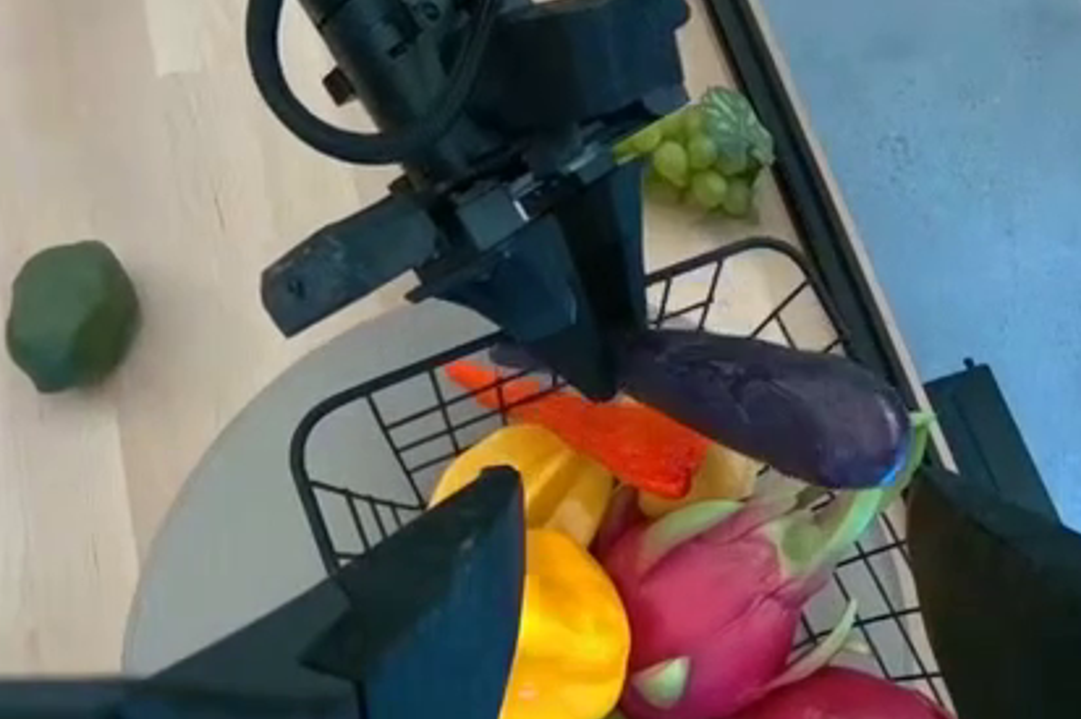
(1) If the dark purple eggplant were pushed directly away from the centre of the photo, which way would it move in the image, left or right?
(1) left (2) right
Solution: 2
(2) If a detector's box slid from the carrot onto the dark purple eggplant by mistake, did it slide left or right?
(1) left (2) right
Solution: 2
